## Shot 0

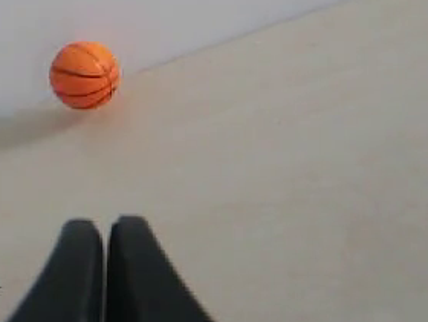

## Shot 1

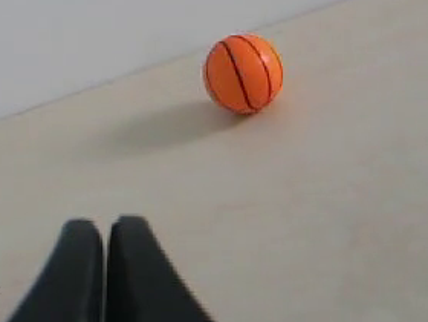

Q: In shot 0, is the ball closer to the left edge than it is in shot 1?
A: yes
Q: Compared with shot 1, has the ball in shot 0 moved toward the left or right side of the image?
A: left
